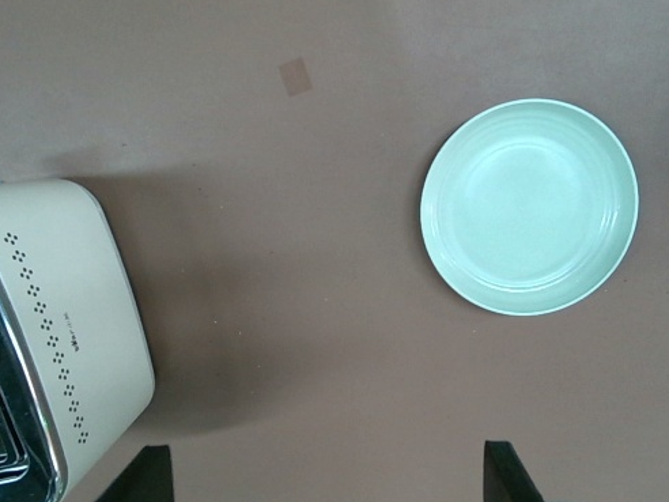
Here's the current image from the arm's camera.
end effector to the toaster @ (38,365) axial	20.1 cm.
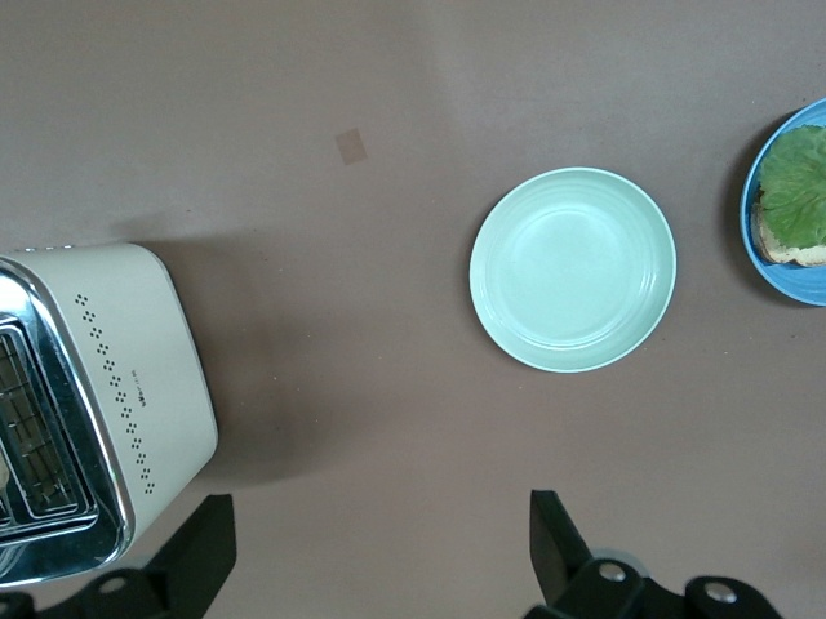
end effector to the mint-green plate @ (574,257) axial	34.2 cm.
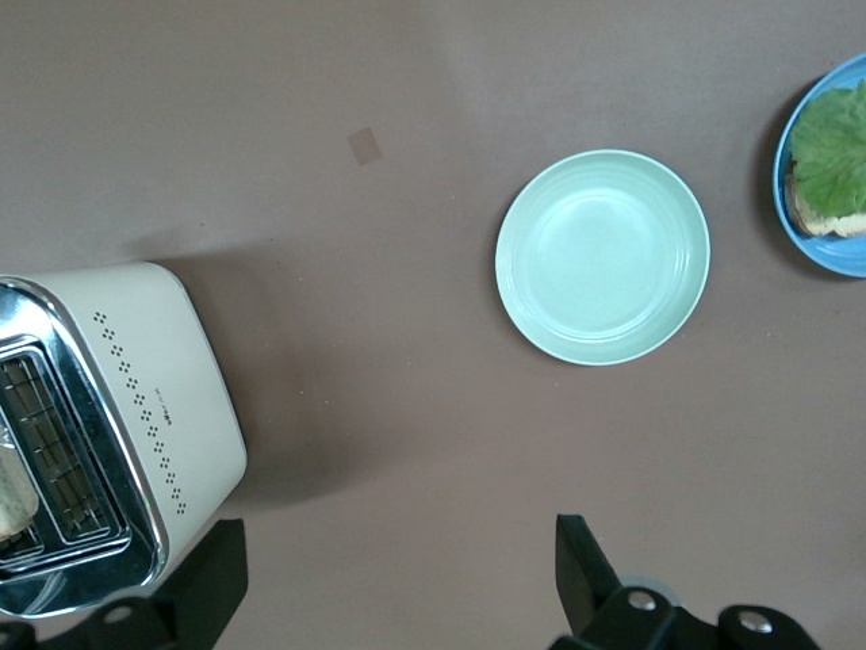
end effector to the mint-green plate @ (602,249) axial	34.9 cm.
